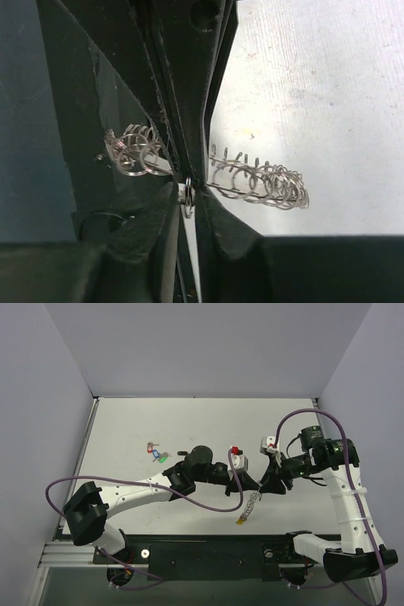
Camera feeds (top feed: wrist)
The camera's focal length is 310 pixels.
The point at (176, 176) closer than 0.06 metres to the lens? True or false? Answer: False
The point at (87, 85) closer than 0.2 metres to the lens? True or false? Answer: False
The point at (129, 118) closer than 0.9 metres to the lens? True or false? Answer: True
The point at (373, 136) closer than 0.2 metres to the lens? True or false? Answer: False
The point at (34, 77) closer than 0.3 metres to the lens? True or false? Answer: False
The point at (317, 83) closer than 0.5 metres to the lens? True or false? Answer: True
